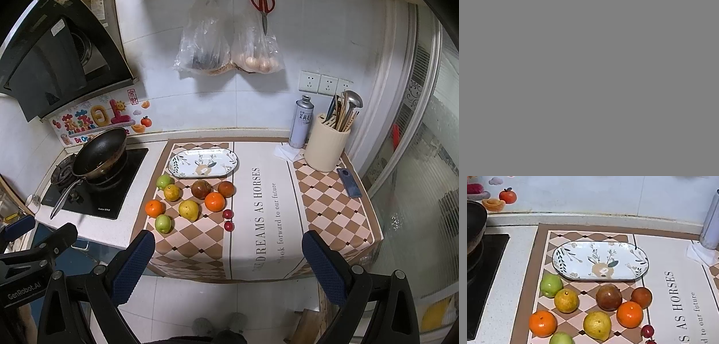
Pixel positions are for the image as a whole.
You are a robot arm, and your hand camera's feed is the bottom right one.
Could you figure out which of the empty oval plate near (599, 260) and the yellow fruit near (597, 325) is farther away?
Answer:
the empty oval plate
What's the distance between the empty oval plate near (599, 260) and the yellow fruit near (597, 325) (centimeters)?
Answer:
around 25.2 centimeters
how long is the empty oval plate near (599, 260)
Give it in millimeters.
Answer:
around 286 millimeters
